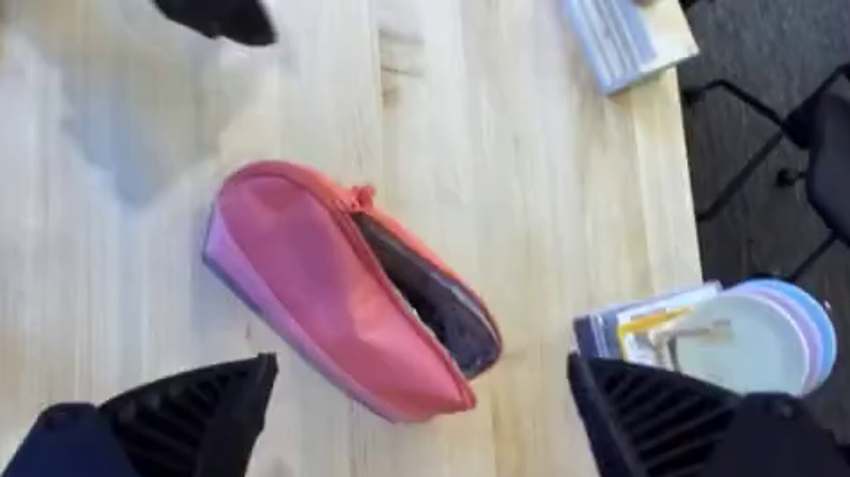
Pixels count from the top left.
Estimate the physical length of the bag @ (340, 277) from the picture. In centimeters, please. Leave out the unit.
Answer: 22.8
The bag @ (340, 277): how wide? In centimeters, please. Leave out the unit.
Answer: 11.6
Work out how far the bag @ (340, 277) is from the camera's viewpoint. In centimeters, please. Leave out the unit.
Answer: 43.2
